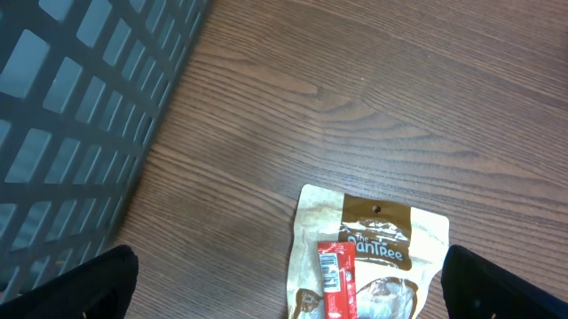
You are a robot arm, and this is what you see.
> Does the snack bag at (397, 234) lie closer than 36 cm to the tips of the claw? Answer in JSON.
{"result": true}
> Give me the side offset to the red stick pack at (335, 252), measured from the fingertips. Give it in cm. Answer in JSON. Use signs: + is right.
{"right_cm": 4.6}
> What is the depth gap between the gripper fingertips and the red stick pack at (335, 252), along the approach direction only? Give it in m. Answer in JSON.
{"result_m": 0.127}
